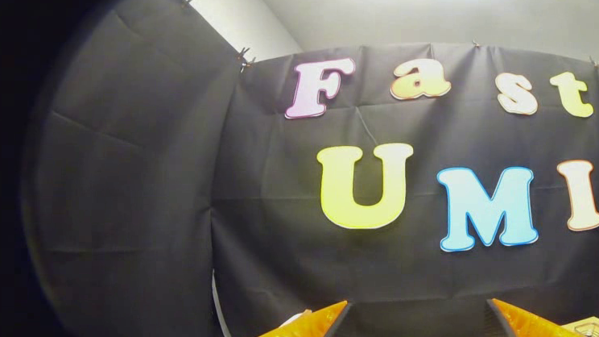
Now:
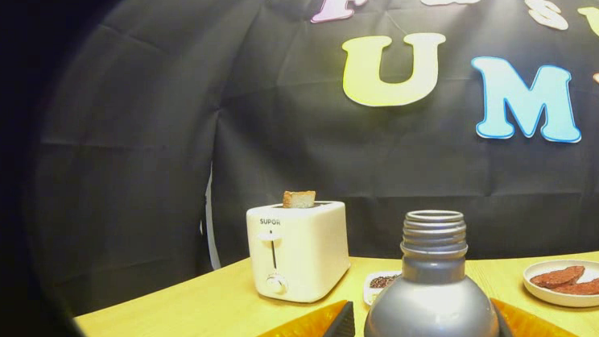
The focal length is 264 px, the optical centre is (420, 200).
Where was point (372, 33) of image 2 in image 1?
[344, 140]
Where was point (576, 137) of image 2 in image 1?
[533, 237]
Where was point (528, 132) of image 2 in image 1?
[487, 241]
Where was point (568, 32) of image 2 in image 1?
[536, 115]
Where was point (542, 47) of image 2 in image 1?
[507, 141]
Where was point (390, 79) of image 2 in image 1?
[363, 200]
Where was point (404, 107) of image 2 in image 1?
[377, 229]
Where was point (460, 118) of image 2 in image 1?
[427, 233]
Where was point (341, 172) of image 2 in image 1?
[327, 281]
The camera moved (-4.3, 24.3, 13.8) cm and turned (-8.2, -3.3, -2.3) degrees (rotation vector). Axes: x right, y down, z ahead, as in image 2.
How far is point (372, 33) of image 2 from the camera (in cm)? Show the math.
In image 1: (344, 140)
Lens distortion: too large to triangulate
Depth ≈ 65.7 cm
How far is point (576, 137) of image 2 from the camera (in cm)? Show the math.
In image 1: (533, 237)
Lens distortion: too large to triangulate
Depth ≈ 63.5 cm
